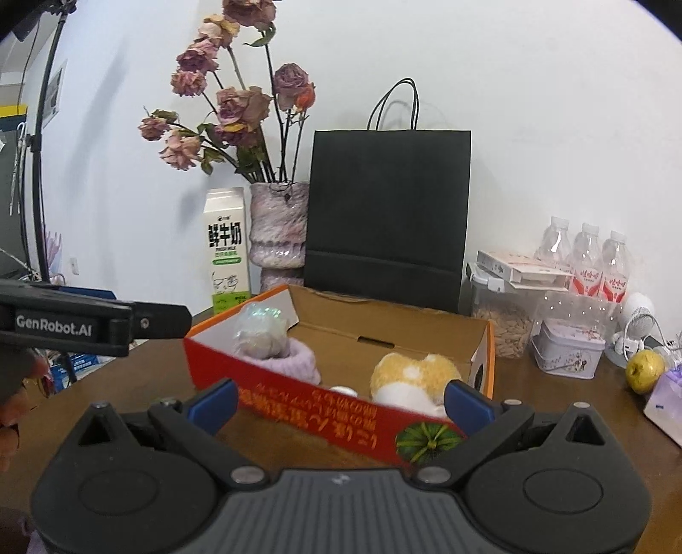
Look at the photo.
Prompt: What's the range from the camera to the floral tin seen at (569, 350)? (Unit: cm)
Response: Depth: 37.0 centimeters.

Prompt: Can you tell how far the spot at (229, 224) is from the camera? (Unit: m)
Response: Looks like 0.500 meters.

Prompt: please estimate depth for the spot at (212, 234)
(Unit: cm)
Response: Its depth is about 49.8 centimeters.

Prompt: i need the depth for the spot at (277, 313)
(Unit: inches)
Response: I'd estimate 13.1 inches.

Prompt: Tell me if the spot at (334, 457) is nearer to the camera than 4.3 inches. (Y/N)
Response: N

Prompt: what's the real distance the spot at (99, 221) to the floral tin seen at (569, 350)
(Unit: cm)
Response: Around 142.6 centimeters.

